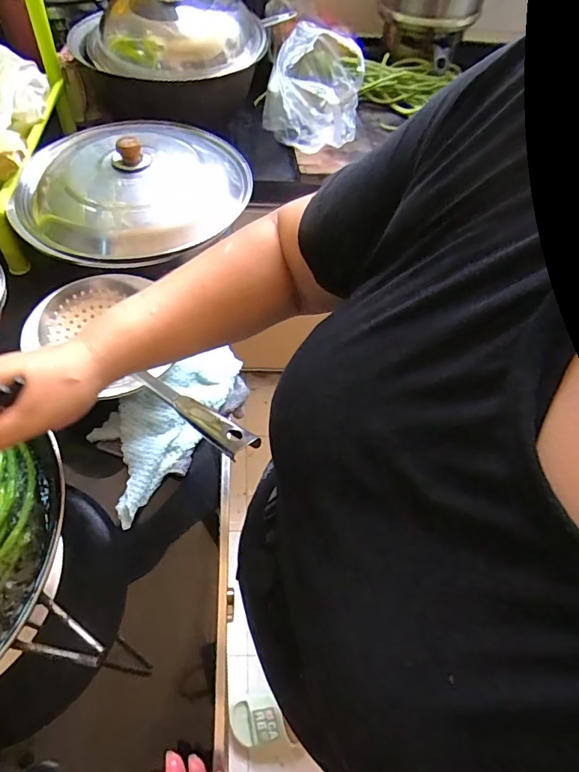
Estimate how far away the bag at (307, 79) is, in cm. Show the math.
Opposite edges: (313, 22), (313, 154)
Actual size ≈ 25.8 cm
Apparent size = 154 - 22 = 132 px
Focal length ≈ 460 px
Distance from the camera = focal length · actual size / apparent size = 460 · 25.8 / 132 = 89.9 cm
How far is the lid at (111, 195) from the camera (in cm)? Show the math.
Opposite edges: (8, 204), (253, 187)
Actual size ≈ 35.5 cm
Apparent size = √((253 - 8)² + (204 - 187)²) = 246 px
Distance from the camera = focal length · actual size / apparent size = 460 · 35.5 / 246 = 66.4 cm
